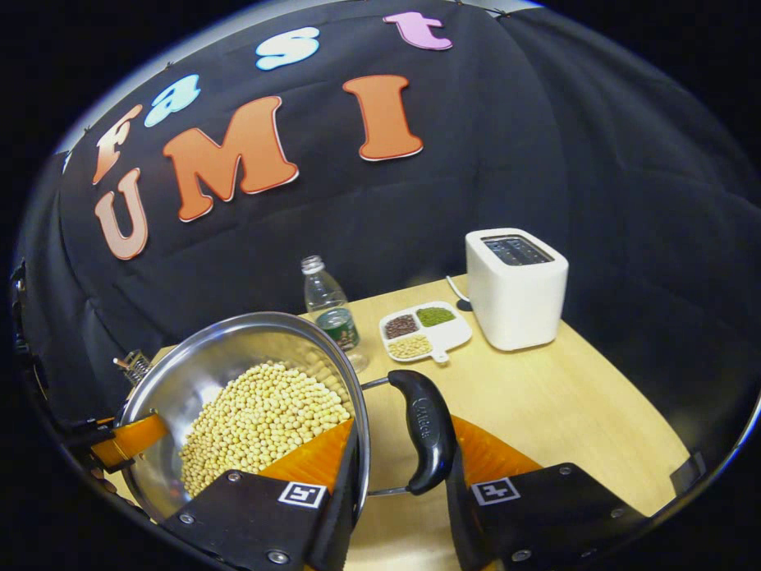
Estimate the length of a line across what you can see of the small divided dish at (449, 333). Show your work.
Real size ~ 15.7 cm
Edge pixels: (384, 347), (467, 323)
Size in pixels = sqrt((467 - 384)**2 + (347 - 323)**2) = 86 px
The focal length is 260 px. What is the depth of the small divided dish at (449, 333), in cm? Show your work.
Distance from the camera = focal length * real size / size in pixels = 260 * 15.7 / 86 = 47.5 cm
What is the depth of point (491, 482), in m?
0.064
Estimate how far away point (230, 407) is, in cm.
18.7
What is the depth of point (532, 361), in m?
0.358
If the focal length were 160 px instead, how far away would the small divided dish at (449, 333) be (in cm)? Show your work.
Distance from the camera = focal length * real size / size in pixels = 160 * 15.7 / 86 = 29.2 cm
